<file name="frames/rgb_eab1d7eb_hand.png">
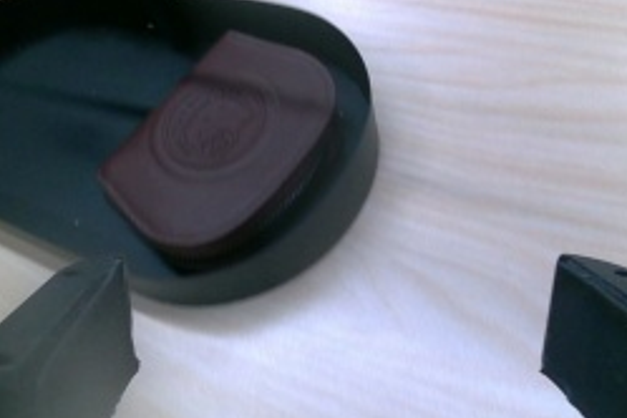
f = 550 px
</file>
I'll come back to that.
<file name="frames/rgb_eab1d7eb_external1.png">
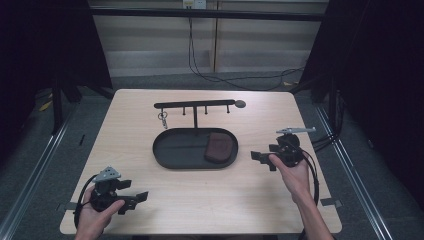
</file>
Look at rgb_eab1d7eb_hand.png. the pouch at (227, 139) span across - 10.7 cm
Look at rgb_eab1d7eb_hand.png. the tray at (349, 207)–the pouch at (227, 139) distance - 6.0 cm
